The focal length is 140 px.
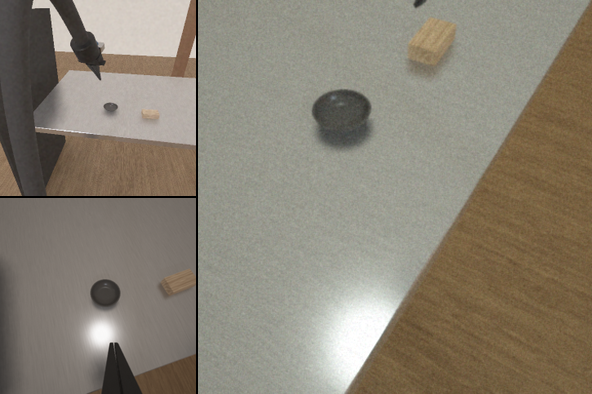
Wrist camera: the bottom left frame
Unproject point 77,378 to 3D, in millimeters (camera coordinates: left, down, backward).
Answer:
(44, 179, -296)

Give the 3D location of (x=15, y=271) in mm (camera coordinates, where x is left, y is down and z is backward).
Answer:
(240, -72, -400)

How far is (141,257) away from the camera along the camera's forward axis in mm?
413

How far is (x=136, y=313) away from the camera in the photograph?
34.8 cm

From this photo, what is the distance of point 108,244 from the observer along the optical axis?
1.425ft

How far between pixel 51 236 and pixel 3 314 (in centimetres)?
27.7

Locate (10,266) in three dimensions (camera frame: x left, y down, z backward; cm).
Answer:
(25.8, -8.7, -40.6)

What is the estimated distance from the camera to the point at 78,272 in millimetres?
397

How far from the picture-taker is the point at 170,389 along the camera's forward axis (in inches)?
39.92

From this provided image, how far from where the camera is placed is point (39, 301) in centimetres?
36.4

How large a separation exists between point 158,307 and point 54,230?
406 mm

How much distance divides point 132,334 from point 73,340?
0.143m

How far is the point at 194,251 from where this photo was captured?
41.9 centimetres

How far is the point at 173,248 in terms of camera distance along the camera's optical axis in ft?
1.392

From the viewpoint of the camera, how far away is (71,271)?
15.64 inches

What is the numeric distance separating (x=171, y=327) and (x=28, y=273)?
1.350ft
